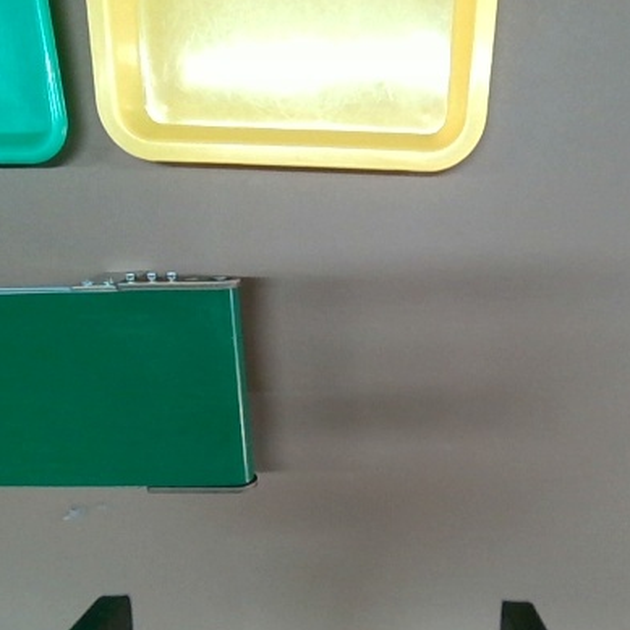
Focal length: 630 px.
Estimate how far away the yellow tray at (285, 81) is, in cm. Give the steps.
Physical span ≈ 26.4 cm
Edges: (96, 84), (488, 84)
Apparent span = 488 − 96 = 392 px
Depth = focal length × physical span / apparent span = 630 × 26.4 / 392 = 42.4 cm
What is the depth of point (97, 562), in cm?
58.6
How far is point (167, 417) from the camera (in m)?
0.459
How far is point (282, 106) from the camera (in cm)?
44.6
